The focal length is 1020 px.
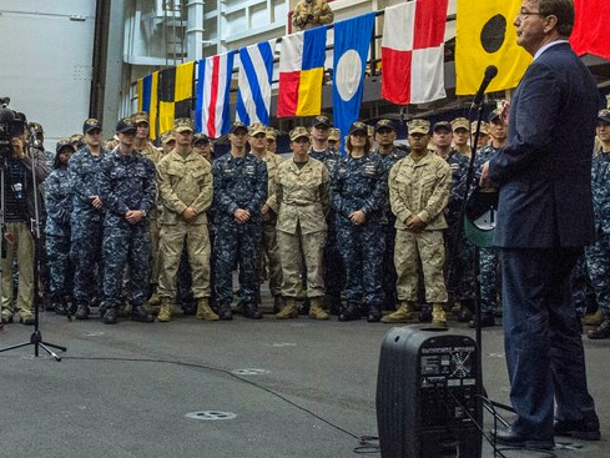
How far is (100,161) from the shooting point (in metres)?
8.38

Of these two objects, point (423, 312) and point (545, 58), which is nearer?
point (545, 58)

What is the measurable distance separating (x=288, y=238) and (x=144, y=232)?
4.29 feet

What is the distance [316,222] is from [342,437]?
16.8 ft

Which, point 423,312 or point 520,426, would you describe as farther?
point 423,312

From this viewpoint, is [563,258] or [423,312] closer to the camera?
[563,258]

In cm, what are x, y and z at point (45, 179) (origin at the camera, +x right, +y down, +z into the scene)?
(-217, -41, 837)

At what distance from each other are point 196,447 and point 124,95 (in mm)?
13621

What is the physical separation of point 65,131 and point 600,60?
30.9ft

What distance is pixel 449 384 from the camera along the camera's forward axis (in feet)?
10.6

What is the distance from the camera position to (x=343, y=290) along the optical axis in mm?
9116

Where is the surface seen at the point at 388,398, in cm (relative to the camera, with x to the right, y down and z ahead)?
(24, 51, 322)

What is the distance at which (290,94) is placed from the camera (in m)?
12.3

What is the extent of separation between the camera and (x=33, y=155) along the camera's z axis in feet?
20.9

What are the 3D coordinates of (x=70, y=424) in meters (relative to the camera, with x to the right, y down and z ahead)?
(-0.92, 0.77, 3.98)

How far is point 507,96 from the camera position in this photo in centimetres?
994

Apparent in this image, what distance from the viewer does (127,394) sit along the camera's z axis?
4.70m

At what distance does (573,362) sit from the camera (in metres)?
3.94

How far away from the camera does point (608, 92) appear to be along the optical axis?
9.61m

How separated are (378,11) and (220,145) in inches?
114

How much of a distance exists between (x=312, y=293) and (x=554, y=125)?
17.5ft
